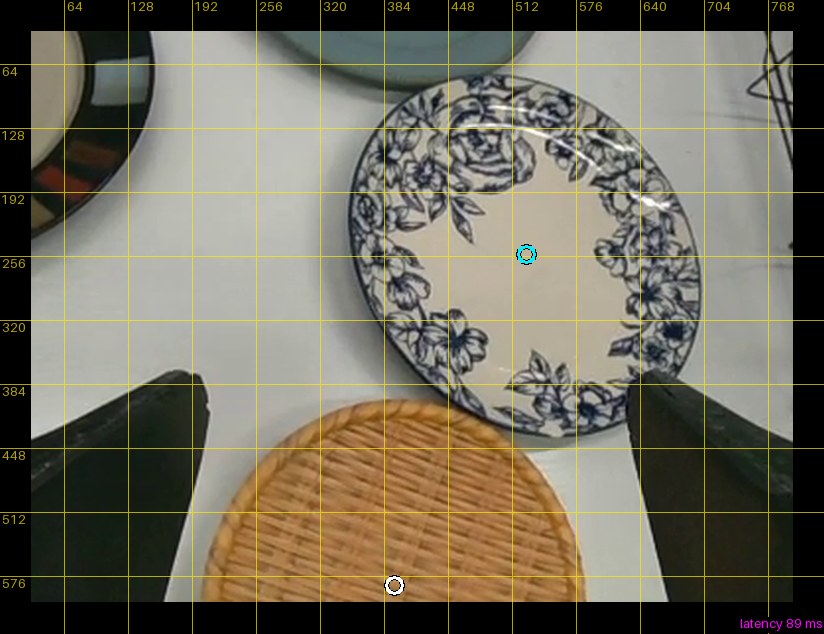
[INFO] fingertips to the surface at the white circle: 22.7 cm
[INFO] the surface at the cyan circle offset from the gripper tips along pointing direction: 21.7 cm
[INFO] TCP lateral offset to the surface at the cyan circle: right 5.2 cm
